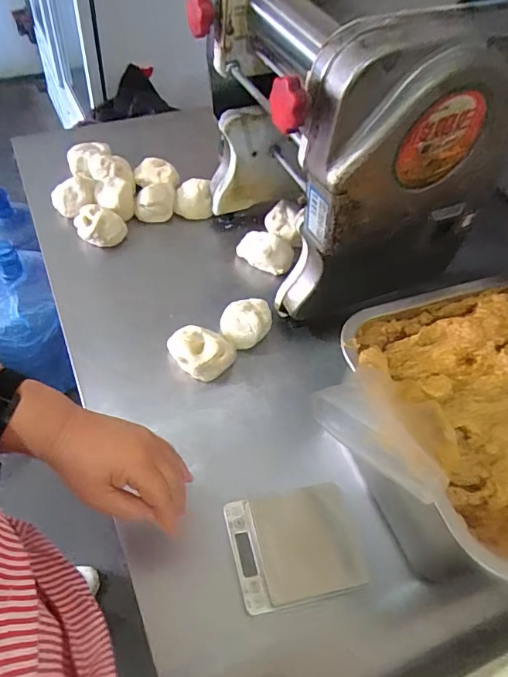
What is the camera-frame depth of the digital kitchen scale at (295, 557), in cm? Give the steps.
Edge pixels: (235, 565), (352, 535)
True size across the line of sight ≈ 12.1 cm
Size in pixels = √((352 − 235)² + (565 − 535)²) = 121 px
Focal length ≈ 480 px
Distance = focal length × true size ÷ size in pixels = 480 × 12.1 ÷ 121 = 48.0 cm
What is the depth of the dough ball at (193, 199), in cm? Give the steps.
Edge pixels: (193, 178), (193, 220)
True size across the line of sight ≈ 7.1 cm
Size in pixels = 220 − 178 = 42 px
Distance = focal length × true size ÷ size in pixels = 480 × 7.1 ÷ 42 = 81.1 cm
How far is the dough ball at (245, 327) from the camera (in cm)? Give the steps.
Edge pixels: (219, 322), (272, 322)
True size across the line of sight ≈ 7.1 cm
Size in pixels = 272 − 219 = 53 px
Distance = focal length × true size ÷ size in pixels = 480 × 7.1 ÷ 53 = 64.3 cm
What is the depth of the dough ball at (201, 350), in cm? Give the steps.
Edge pixels: (178, 329), (223, 373)
True size across the line of sight ≈ 8.1 cm
Size in pixels = √((223 − 178)² + (373 − 329)²) = 63 px
Distance = focal length × true size ÷ size in pixels = 480 × 8.1 ÷ 63 = 61.7 cm
